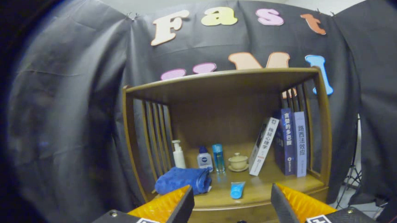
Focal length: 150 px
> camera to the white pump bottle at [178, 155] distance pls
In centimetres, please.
Maybe 59.7 centimetres.
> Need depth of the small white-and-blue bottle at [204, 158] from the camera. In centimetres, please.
That's 60.9 centimetres.
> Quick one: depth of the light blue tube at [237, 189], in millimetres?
I'd estimate 350 millimetres.
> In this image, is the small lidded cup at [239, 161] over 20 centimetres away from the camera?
Yep.
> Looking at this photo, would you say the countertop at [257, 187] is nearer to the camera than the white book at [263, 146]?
Yep.
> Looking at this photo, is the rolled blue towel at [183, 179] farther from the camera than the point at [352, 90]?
Nope.
